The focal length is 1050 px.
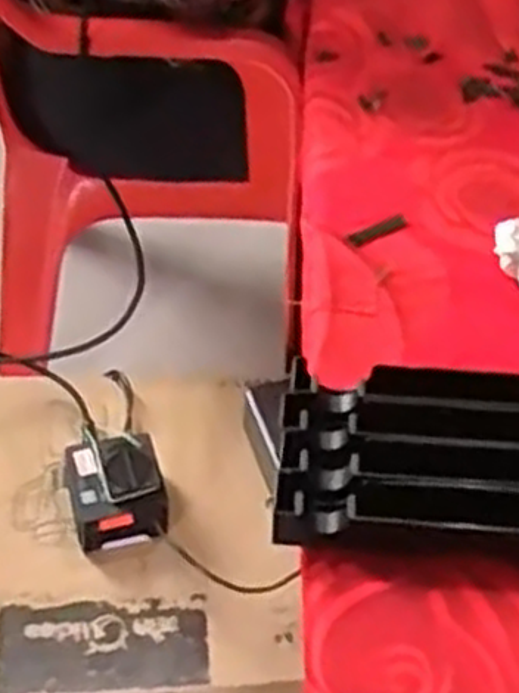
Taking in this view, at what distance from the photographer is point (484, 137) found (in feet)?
2.51

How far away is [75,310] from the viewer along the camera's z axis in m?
1.29

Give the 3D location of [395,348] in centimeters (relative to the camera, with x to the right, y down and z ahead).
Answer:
(7.9, 0.1, 60.1)

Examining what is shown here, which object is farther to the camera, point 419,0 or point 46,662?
point 419,0

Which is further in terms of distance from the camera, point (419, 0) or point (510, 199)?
point (419, 0)

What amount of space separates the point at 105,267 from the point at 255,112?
41.0cm

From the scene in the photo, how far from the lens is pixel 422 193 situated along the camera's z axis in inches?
27.93

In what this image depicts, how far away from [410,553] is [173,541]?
0.40 meters

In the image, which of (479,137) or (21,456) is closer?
(479,137)

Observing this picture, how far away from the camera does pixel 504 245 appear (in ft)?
2.10

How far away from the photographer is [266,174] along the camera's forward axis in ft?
3.24

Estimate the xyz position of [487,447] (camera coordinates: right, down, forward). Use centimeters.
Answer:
(11.5, 5.1, 52.3)

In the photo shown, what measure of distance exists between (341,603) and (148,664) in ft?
1.16

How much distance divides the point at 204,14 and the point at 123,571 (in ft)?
1.49

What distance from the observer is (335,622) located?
484mm

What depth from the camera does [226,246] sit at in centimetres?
124.4

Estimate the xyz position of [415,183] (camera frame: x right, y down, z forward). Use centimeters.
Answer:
(10.8, -11.3, 71.5)

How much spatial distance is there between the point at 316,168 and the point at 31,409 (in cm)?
38.0

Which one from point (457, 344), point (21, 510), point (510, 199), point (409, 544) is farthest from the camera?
point (21, 510)

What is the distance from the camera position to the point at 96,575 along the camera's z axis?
850 millimetres

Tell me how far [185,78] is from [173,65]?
0.073 ft

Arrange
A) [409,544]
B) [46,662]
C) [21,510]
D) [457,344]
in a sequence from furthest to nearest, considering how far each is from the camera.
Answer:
[21,510] → [46,662] → [457,344] → [409,544]

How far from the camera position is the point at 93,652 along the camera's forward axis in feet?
2.64
